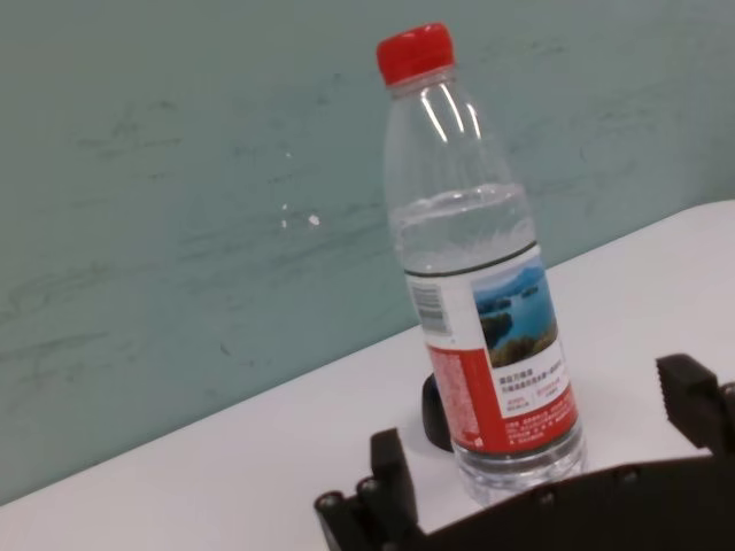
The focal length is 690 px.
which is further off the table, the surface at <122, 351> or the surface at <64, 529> surface at <122, 351>
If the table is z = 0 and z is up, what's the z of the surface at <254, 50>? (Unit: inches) 10.4
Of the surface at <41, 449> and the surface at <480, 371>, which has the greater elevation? surface at <480, 371>
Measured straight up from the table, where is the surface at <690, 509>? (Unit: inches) 4.6
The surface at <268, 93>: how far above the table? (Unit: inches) 9.1
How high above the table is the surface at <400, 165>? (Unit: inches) 6.9
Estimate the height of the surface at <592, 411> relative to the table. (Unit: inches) 0.0
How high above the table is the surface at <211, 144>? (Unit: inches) 8.0
